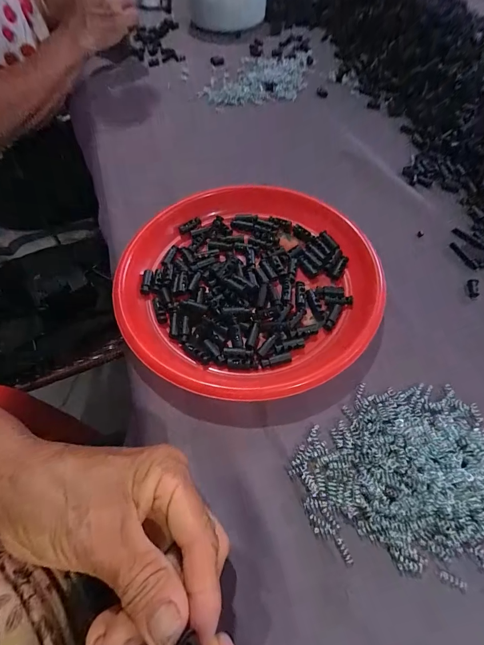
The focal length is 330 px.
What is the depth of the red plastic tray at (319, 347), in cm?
29.4
